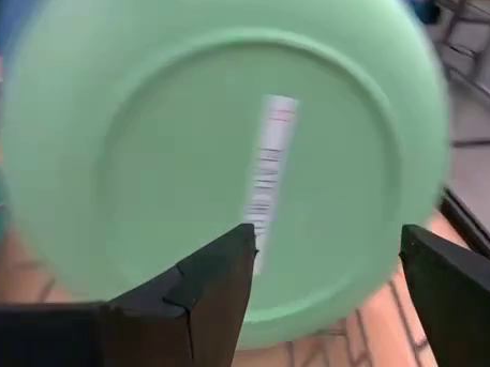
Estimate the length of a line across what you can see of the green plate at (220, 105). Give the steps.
Actual size: about 22.0 cm
Opposite edges: (5, 164), (445, 164)
Size in the image = 445 - 5 = 440 px
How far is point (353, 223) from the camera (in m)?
0.192
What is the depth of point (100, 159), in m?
0.150
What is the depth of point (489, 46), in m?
2.613
